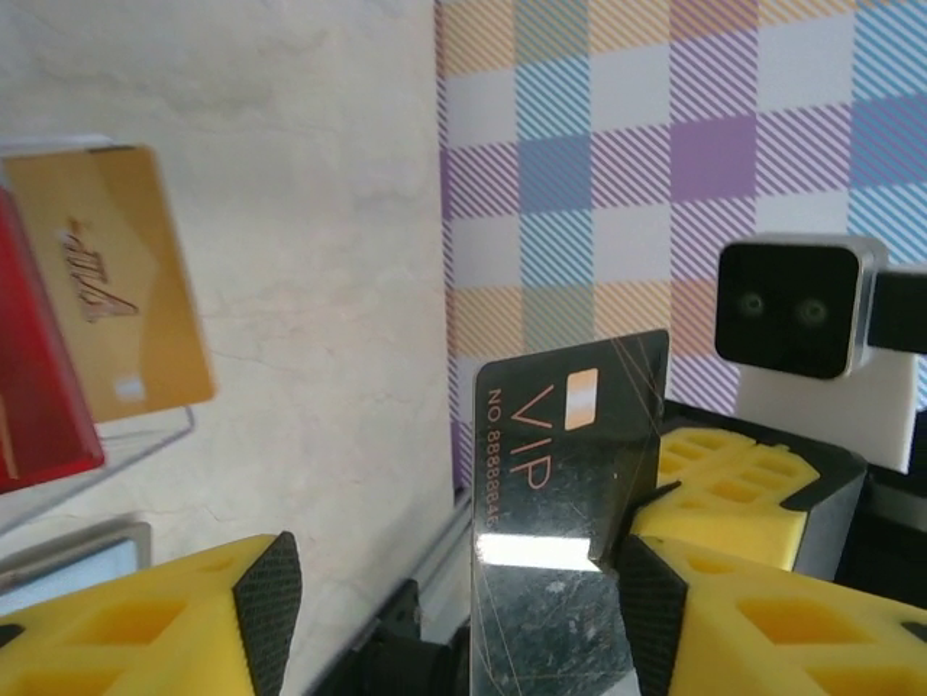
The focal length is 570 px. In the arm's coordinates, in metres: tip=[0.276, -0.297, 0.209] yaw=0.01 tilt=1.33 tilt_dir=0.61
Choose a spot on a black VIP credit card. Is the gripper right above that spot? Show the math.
Black VIP credit card: pixel (565, 529)
Where the gripper would land: left of the image
Error right in the image: about 0.026 m
Error up in the image: about 0.002 m
Image right, in the arm's axes = (cos(yaw), sin(yaw)) = (cos(0.01), sin(0.01)) = (1.000, 0.010)
Image up, in the arm's axes = (-sin(yaw), cos(yaw)) = (-0.010, 1.000)
Move = error right * image right + error up * image up = 0.026 * (1.000, 0.010) + 0.002 * (-0.010, 1.000) = (0.026, 0.002) m
Target = tip + move = (0.276, -0.297) + (0.026, 0.002) = (0.302, -0.295) m
Distance to move = sqrt(0.026^2 + 0.002^2) = 0.026 m
Lined up (within 0.02 m)? 0.026 >= 0.02, so no
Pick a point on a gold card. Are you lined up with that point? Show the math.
Gold card: pixel (123, 277)
Where the gripper would land: left of the image
Error right in the image: about 0.046 m
Error up in the image: about 0.070 m
Image right, in the arm's axes = (cos(yaw), sin(yaw)) = (cos(0.01), sin(0.01)) = (1.000, 0.010)
Image up, in the arm's axes = (-sin(yaw), cos(yaw)) = (-0.010, 1.000)
Move = error right * image right + error up * image up = 0.046 * (1.000, 0.010) + 0.070 * (-0.010, 1.000) = (0.045, 0.070) m
Target = tip + move = (0.276, -0.297) + (0.045, 0.070) = (0.321, -0.227) m
Distance to move = sqrt(0.045^2 + 0.070^2) = 0.083 m
Lined up (within 0.02 m)? 0.083 >= 0.02, so no
